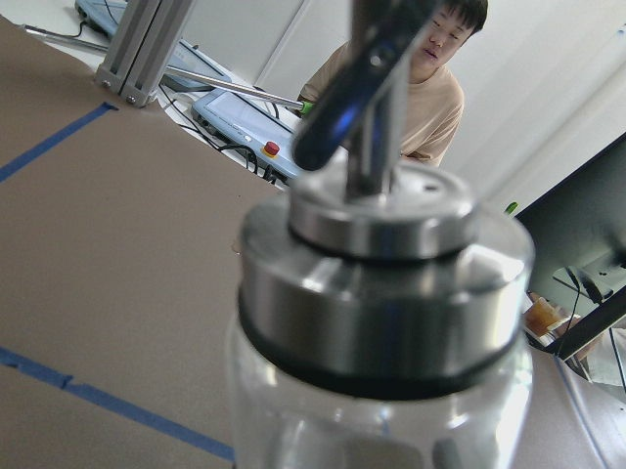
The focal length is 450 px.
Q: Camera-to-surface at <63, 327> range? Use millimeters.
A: 305
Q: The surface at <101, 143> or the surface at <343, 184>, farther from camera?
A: surface at <101, 143>
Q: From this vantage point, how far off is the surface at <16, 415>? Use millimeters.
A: 251
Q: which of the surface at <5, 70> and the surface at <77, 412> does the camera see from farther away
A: surface at <5, 70>
